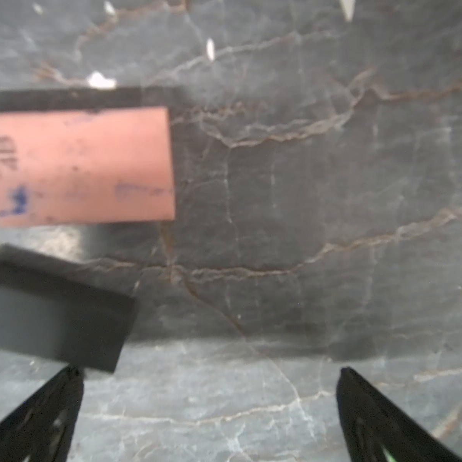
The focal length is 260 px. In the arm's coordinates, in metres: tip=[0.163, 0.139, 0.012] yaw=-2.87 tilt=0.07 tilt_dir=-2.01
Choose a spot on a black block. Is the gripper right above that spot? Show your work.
Black block: pixel (48, 316)
Going straight down, the gripper lands at: (214, 361)
Gap right in the picture ≈ -0.050 m
Gap up in the picture ≈ 0.032 m
Picture right, in the arm's axes = (cos(yaw), sin(yaw)) = (cos(-2.87), sin(-2.87)) = (-0.963, -0.268)
Picture up, in the arm's axes = (-sin(yaw), cos(yaw)) = (0.268, -0.963)
Move = gap right × picture right + gap up × picture up = -0.050 × (-0.963, -0.268) + 0.032 × (0.268, -0.963) = (0.057, -0.017) m
Goal = tip + move = (0.163, 0.139) + (0.057, -0.017) = (0.220, 0.122) m
Distance to move = √(0.057² + (-0.017)²) = 0.059 m
Lined up (within 0.02 m)? 0.059 ≥ 0.02, so no
